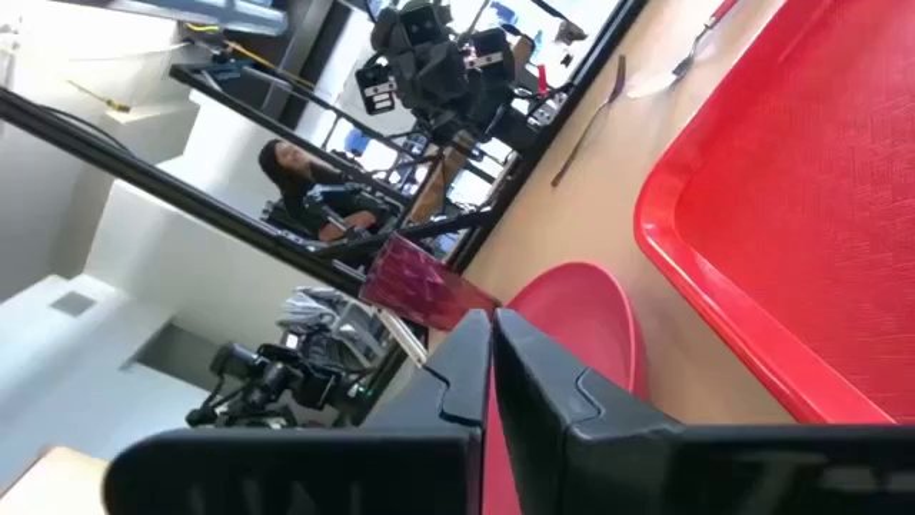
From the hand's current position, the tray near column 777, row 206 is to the right.
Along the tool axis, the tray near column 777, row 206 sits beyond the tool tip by 16.5cm.
